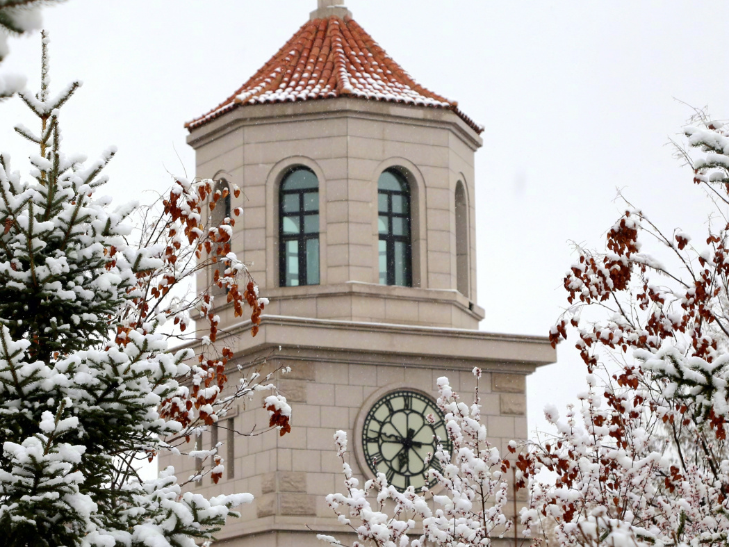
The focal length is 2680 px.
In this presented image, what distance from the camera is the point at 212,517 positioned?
701 inches

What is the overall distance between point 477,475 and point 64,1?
1921cm

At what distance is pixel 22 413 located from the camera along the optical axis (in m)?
17.7

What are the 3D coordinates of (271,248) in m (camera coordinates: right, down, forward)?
(-1.52, -0.41, 43.67)

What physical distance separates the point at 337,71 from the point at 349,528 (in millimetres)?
9031

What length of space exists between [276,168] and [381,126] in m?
1.88

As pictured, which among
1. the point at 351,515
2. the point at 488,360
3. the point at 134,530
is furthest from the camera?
the point at 488,360

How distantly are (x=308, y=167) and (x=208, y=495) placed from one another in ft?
18.5

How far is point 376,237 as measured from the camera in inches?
1720

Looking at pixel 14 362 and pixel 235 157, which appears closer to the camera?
pixel 14 362

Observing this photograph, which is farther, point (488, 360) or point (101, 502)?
point (488, 360)

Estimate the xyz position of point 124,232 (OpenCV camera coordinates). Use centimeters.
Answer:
(-175, -30, 1946)

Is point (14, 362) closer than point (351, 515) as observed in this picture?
Yes

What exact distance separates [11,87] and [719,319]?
705 inches

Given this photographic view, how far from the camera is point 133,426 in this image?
724 inches

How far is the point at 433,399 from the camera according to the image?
42062mm

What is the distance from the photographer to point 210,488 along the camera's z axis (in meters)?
43.2

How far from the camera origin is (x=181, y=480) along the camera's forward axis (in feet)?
143

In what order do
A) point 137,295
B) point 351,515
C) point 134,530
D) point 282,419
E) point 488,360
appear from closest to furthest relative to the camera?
1. point 134,530
2. point 137,295
3. point 282,419
4. point 351,515
5. point 488,360

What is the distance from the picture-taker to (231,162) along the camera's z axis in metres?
44.5

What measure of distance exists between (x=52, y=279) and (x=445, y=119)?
26485mm

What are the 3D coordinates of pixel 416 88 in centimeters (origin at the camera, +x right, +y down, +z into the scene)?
(89, -314, 4562)

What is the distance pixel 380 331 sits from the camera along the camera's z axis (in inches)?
1630
